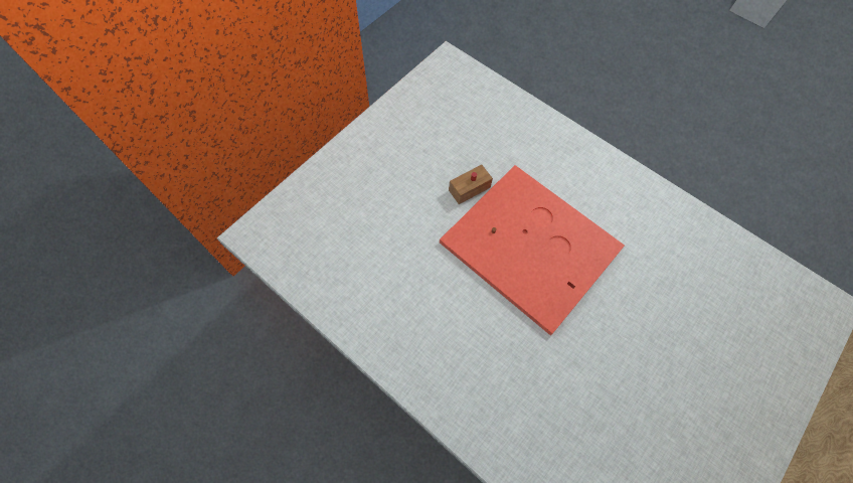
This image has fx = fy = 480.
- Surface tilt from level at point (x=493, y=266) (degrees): 0
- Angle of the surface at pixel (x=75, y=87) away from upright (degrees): 0
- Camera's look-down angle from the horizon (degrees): 65
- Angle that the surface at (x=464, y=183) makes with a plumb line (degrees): 90
